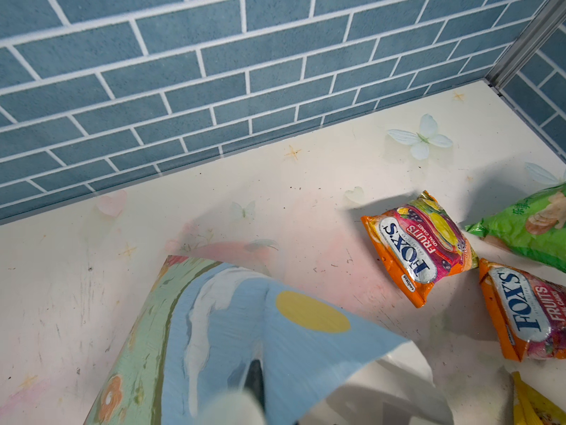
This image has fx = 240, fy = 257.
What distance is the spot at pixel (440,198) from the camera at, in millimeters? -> About 441 millimeters.
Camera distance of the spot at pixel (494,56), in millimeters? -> About 576 millimeters.
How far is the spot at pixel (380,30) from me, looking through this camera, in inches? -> About 15.9 inches.
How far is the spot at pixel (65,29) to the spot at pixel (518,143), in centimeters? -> About 72.6 centimeters.
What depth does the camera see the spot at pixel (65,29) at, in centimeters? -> About 24.6 centimeters.
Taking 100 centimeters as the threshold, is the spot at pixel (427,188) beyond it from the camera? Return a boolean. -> False
